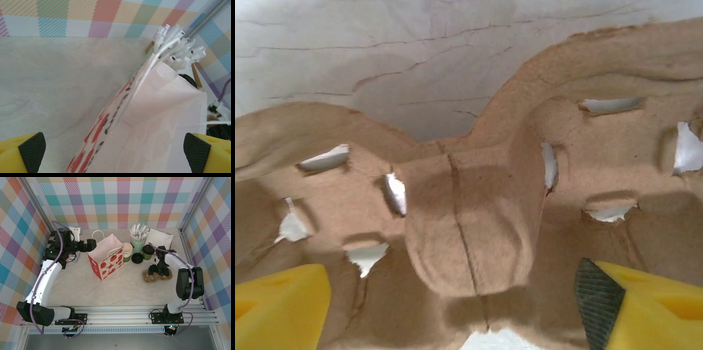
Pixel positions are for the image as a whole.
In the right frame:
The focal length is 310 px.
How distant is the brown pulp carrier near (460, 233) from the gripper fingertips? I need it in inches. approximately 0.7 inches
